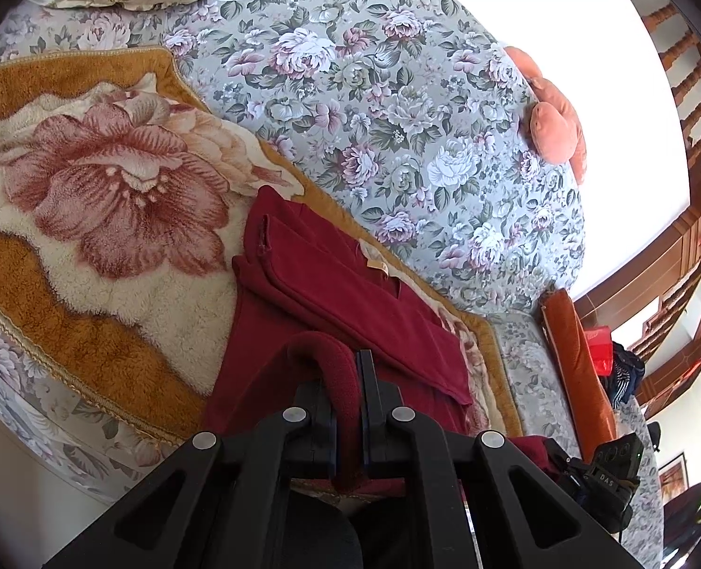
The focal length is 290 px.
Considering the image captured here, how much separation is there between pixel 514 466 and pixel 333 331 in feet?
0.755

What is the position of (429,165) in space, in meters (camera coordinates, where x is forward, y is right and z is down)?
(0.556, 0.165, -0.250)

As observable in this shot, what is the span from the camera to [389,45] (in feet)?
1.401

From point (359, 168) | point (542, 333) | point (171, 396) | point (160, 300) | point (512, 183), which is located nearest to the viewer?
point (171, 396)

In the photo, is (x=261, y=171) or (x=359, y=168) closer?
(x=261, y=171)

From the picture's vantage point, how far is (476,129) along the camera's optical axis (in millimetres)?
536

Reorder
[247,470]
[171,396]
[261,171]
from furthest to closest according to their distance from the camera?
[261,171], [171,396], [247,470]

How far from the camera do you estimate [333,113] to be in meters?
0.469

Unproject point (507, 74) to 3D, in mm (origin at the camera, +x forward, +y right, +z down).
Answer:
(457, 359, -478)

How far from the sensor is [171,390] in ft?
0.524

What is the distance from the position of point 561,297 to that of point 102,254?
0.959 metres

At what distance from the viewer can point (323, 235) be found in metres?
0.395

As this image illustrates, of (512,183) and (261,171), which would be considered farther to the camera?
(512,183)

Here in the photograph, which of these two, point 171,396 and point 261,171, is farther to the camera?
point 261,171

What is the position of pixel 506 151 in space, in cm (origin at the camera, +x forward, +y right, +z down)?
(56.5, 37.2, -31.6)

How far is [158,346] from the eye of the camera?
0.164m

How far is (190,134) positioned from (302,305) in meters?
0.295

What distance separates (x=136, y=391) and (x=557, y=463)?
0.390 m

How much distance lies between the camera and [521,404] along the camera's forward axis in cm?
52.5

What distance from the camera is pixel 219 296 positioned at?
0.223 meters

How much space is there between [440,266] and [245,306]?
20.33 inches

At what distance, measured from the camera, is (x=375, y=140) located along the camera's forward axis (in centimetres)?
50.7

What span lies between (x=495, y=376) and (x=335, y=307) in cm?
48.5
